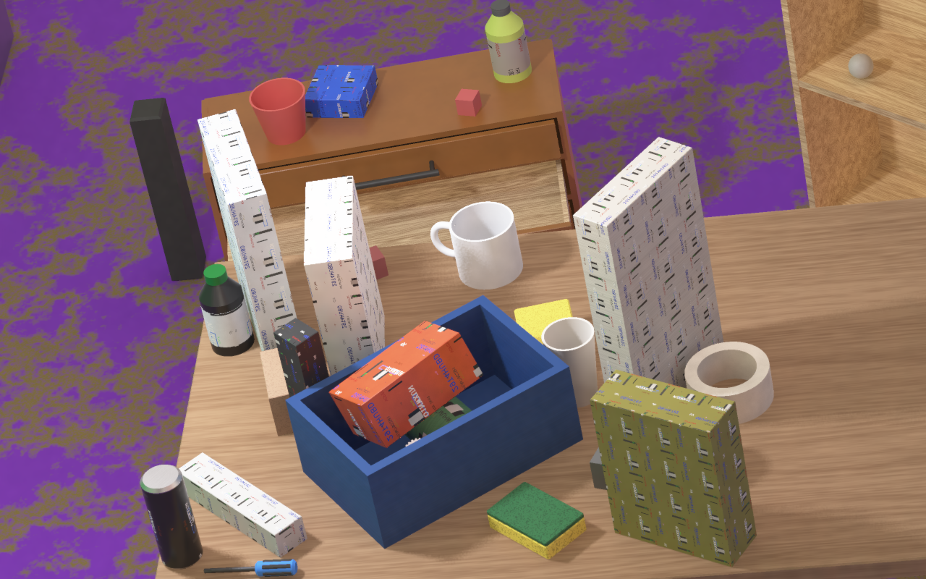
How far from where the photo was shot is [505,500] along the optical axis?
16.207ft

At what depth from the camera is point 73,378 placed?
6.621 m

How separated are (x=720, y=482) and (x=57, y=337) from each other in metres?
2.215

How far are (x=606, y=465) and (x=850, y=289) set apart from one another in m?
0.542

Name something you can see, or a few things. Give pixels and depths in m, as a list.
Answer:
- sponge (536,520): 4.900 m

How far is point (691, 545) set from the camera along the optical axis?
483.2 cm

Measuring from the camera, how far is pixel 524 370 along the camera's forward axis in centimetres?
507.9

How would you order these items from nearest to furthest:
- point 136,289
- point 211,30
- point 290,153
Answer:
1. point 290,153
2. point 136,289
3. point 211,30

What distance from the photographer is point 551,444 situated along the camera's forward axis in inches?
197.83

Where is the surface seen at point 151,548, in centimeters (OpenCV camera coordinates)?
(-48.7, 40.5, 624.5)

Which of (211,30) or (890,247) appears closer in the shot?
(890,247)

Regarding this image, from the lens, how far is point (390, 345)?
5072 mm

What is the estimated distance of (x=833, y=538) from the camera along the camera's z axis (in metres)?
4.828

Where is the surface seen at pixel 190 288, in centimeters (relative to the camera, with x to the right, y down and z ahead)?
(-46.1, -0.2, 676.5)

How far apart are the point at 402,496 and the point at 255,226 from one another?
0.429 meters

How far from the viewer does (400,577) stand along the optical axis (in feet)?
16.084

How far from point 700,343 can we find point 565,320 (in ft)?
0.576

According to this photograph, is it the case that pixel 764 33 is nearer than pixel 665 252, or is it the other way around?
pixel 665 252
